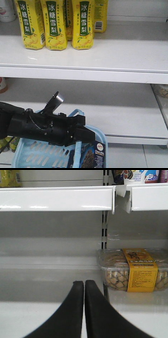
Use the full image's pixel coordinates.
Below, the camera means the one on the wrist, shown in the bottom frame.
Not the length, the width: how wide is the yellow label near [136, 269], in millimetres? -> 73
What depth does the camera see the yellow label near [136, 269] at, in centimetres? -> 47.1
